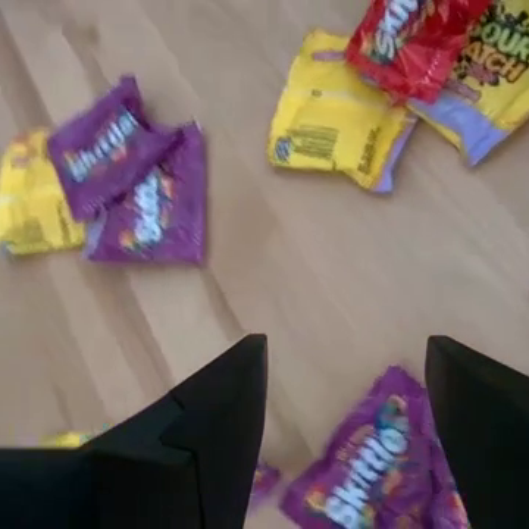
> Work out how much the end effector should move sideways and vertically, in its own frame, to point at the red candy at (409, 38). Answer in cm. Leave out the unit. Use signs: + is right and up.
[3.7, 7.7]
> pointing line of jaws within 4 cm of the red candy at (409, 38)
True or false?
false
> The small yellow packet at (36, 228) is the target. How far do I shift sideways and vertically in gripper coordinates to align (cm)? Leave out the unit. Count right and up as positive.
[-17.6, -2.5]
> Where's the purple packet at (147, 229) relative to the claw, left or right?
left
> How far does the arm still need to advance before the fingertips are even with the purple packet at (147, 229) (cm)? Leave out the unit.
16.0
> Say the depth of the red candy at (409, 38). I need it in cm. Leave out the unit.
21.5
